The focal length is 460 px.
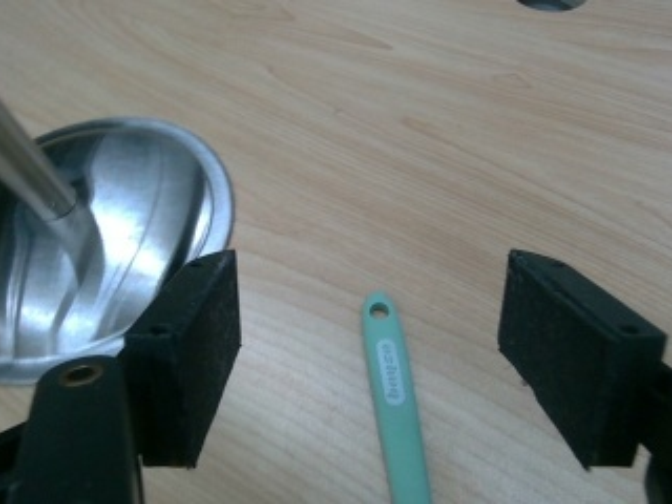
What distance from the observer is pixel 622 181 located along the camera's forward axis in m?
0.215

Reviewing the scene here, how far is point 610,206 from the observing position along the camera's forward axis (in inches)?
8.17

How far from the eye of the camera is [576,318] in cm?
7.7

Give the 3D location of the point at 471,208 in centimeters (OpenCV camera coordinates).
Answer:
(6.2, -2.0, 21.0)

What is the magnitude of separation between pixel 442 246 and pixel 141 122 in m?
0.170

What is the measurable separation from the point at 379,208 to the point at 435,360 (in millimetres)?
75

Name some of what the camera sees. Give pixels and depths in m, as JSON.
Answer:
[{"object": "dish", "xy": [152, 211], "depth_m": 0.216}, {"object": "mint-green handle", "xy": [393, 400], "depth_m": 0.160}]

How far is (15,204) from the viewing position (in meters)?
0.221

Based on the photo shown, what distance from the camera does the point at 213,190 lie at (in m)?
0.219

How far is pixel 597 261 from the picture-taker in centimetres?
19.3

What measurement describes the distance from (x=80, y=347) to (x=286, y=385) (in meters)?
0.085

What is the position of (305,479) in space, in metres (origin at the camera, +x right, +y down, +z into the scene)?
(-0.010, 0.078, 0.154)

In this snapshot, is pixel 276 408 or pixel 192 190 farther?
pixel 192 190

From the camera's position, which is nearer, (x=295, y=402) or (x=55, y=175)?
(x=295, y=402)

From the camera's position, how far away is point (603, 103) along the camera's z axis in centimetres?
24.2

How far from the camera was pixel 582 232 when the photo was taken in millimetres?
201

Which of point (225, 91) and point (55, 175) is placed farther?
point (225, 91)

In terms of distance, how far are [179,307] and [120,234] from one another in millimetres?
154
